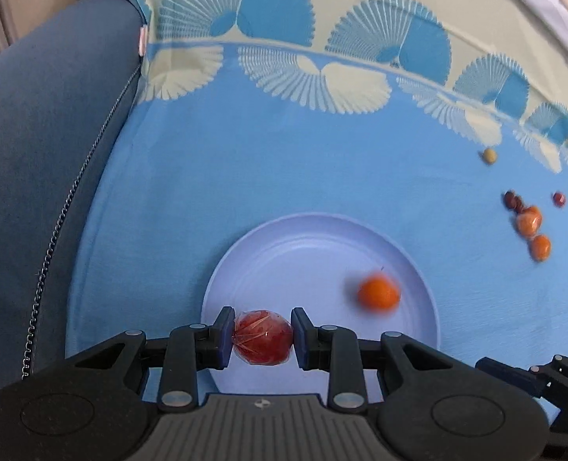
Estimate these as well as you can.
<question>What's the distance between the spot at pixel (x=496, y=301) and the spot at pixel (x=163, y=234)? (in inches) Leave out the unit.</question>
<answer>15.2</answer>
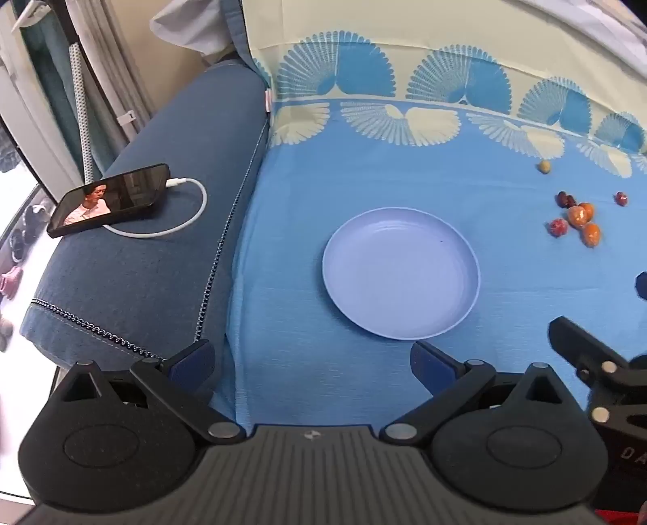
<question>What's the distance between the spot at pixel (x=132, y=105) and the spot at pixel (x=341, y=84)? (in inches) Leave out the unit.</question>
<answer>26.5</answer>
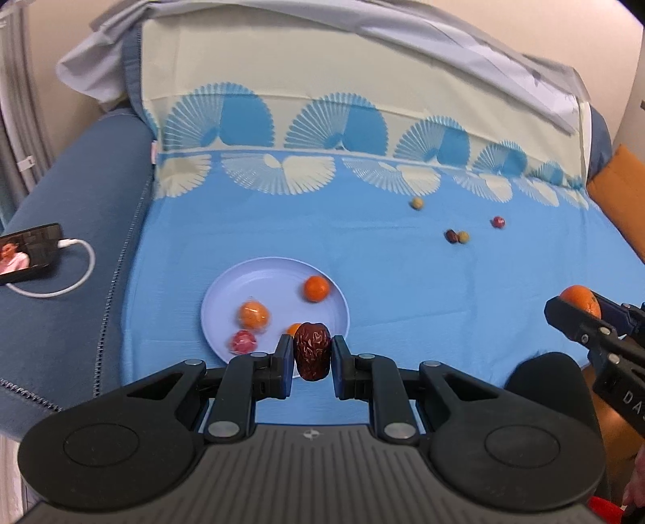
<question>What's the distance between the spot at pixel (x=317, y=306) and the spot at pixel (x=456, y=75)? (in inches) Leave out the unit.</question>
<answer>29.9</answer>
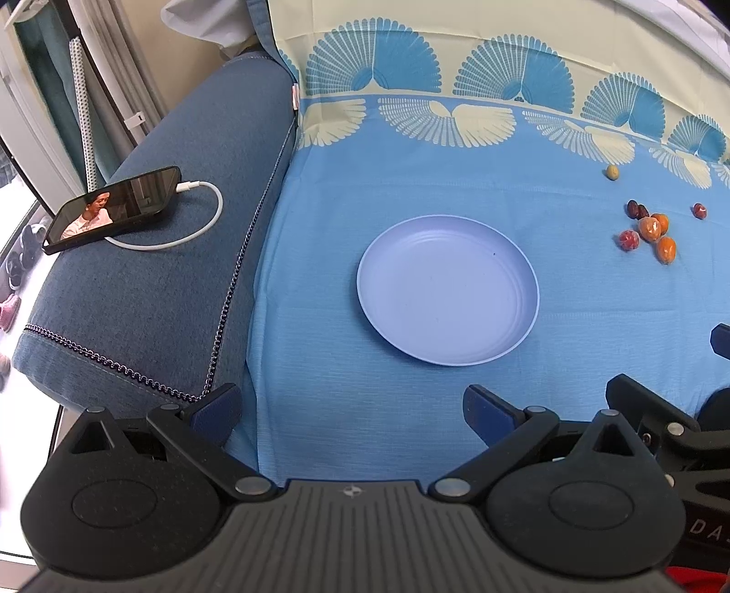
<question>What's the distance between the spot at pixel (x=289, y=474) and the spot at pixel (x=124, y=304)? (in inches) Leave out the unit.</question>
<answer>8.2</answer>
